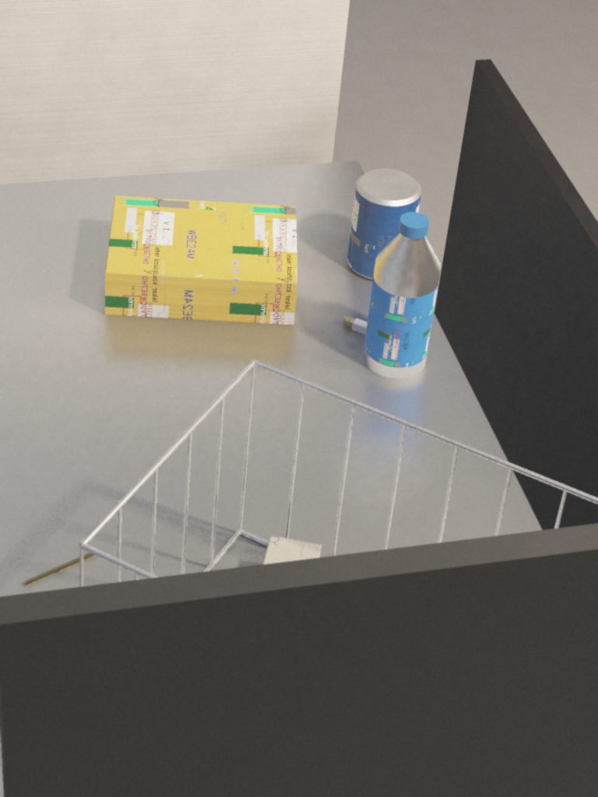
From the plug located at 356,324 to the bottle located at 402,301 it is 0.4 ft.
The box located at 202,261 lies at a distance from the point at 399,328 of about 0.8 ft.
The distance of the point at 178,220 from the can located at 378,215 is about 0.7 ft.
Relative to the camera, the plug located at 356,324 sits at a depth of 6.2 ft.
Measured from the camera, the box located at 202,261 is 6.1 ft away.
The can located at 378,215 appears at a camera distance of 6.3 ft.
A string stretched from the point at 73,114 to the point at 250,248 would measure 1.4 ft.
